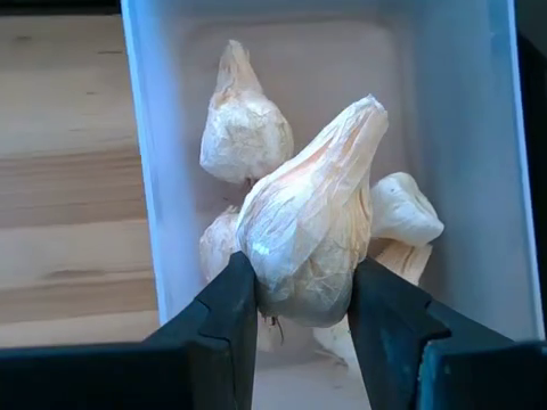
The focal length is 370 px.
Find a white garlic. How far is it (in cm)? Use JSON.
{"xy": [305, 222], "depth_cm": 9.3}
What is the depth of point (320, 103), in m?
0.180
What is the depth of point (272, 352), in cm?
18.1
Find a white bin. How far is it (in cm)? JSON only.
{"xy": [440, 125], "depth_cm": 17.4}
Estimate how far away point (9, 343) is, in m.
0.170
